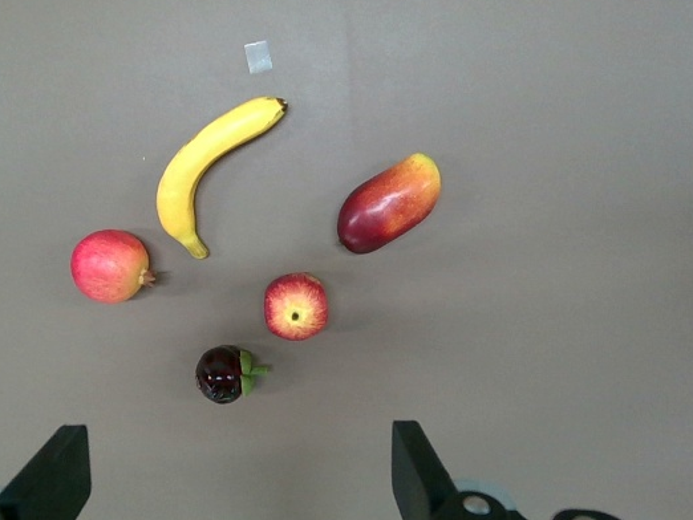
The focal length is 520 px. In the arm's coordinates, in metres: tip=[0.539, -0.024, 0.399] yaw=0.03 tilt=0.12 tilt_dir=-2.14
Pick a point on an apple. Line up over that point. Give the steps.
Apple: pixel (294, 301)
Going straight down, the gripper lands at: (291, 228)
Gap right in the picture ≈ 0.004 m
Gap up in the picture ≈ -0.065 m
Picture right, in the arm's axes = (cos(yaw), sin(yaw)) = (cos(0.03), sin(0.03)) = (1.000, 0.030)
Picture up, in the arm's axes = (-sin(yaw), cos(yaw)) = (-0.030, 1.000)
Move = gap right × picture right + gap up × picture up = 0.004 × (1.000, 0.030) + (-0.065) × (-0.030, 1.000) = (0.006, -0.065) m
New position = tip + move = (0.539, -0.024) + (0.006, -0.065) = (0.545, -0.089) m
Distance to move = √(0.006² + (-0.065)²) = 0.065 m
Lined up before moving (within 0.02 m)? 0.065 ≥ 0.02, so no
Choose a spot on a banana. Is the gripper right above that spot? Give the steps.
Banana: pixel (255, 116)
Going straight down, the gripper lands at: (291, 228)
Gap right in the picture ≈ -0.032 m
Gap up in the picture ≈ 0.120 m
Picture right, in the arm's axes = (cos(yaw), sin(yaw)) = (cos(0.03), sin(0.03)) = (1.000, 0.030)
Picture up, in the arm's axes = (-sin(yaw), cos(yaw)) = (-0.030, 1.000)
Move = gap right × picture right + gap up × picture up = -0.032 × (1.000, 0.030) + 0.120 × (-0.030, 1.000) = (-0.036, 0.119) m
New position = tip + move = (0.539, -0.024) + (-0.036, 0.119) = (0.503, 0.095) m
Distance to move = √((-0.036)² + 0.119²) = 0.124 m
Lined up (within 0.02 m)? 0.124 ≥ 0.02, so no
